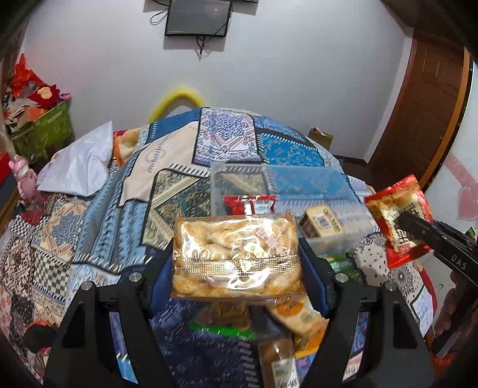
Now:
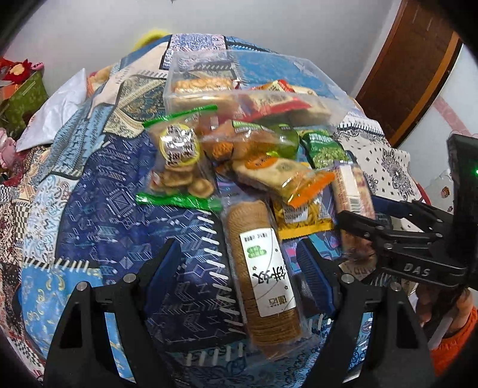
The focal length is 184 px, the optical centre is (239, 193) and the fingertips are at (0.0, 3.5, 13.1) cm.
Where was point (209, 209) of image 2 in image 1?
[247, 338]
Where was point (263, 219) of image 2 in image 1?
[287, 352]
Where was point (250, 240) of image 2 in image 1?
[278, 366]
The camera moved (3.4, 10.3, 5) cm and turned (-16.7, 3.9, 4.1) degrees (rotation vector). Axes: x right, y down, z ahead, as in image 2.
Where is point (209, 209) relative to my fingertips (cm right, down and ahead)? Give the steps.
Same point in image 1: (247, 338)
Lens distortion: too large to triangulate
Depth by eye ≈ 16.4 cm
Right of the camera = (x - centre x) * depth / focal length = (209 - 239) * 16.4 / 184 = -2.7 cm
Down from the camera = (y - centre y) * depth / focal length = (209 - 193) * 16.4 / 184 = 1.4 cm
From the fingertips = (right, down, depth) - fingertips = (-2.7, 1.4, 16.4) - (0.0, 3.5, 13.1) = (-2.7, -2.1, 3.3) cm
Between the fingers? no
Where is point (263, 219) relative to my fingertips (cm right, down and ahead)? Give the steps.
Same point in image 1: (287, 352)
Lens distortion: too large to triangulate
Depth by eye ≈ 13.4 cm
Right of the camera = (x - centre x) * depth / focal length = (263 - 239) * 13.4 / 184 = 1.7 cm
Down from the camera = (y - centre y) * depth / focal length = (219 - 193) * 13.4 / 184 = 1.9 cm
From the fingertips = (right, down, depth) - fingertips = (1.7, 1.9, 13.4) - (0.0, 3.5, 13.1) = (1.7, -1.6, 0.3) cm
Between the fingers? maybe
